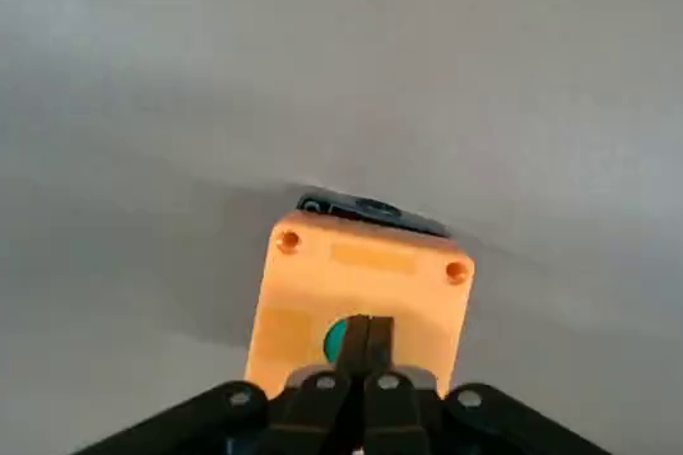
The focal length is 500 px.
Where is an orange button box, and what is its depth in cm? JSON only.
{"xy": [359, 297], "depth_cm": 16.9}
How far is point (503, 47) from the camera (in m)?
0.239
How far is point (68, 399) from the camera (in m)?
0.240
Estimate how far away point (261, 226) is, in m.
0.239
